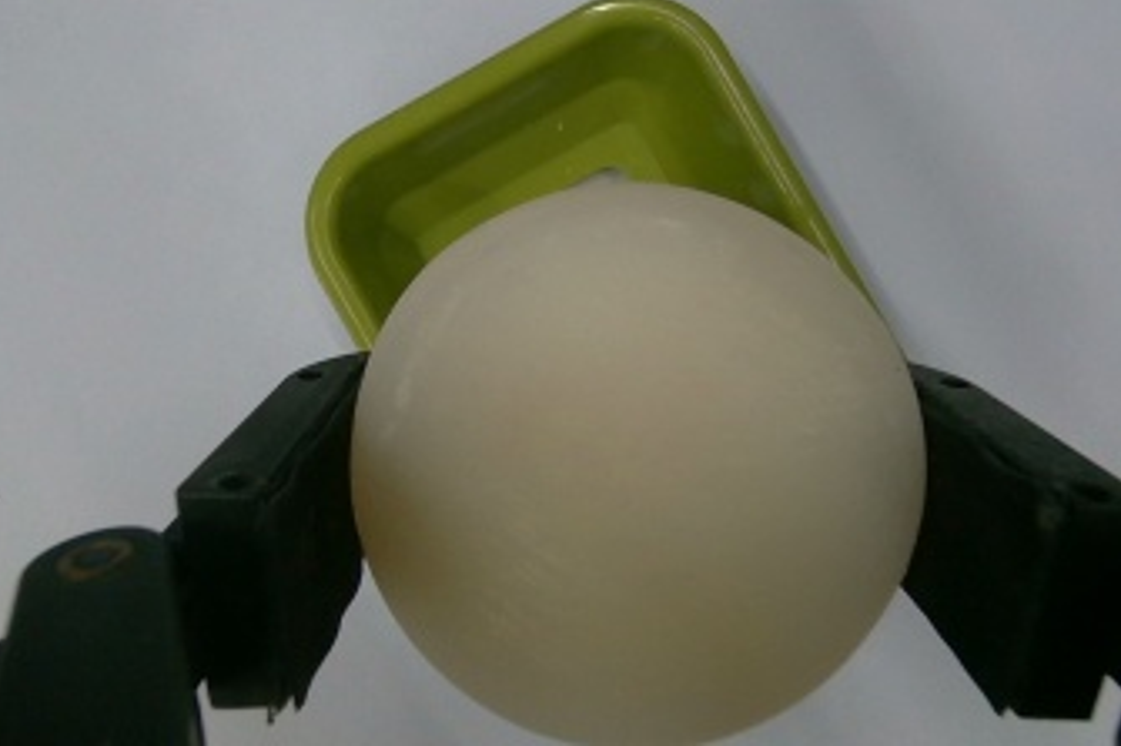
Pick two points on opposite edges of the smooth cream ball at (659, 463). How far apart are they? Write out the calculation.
Actual size ~ 6.1 cm
Edge pixels: (353, 463), (921, 463)
Size in the image = 921 - 353 = 568 px
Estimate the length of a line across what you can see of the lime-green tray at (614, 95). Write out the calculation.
Actual size ~ 9.1 cm
Edge pixels: (313, 191), (778, 137)
Size in the image = sqrt((778 - 313)**2 + (191 - 137)**2) = 468 px
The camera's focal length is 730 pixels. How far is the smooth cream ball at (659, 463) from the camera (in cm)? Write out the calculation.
Distance = focal length * actual size / size in the image = 730 * 6.1 / 568 = 7.8 cm
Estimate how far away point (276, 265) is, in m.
0.179
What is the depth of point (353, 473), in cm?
8.0
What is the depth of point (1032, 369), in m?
0.171
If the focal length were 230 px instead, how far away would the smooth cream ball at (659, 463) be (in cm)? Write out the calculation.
Distance = focal length * actual size / size in the image = 230 * 6.1 / 568 = 2.5 cm
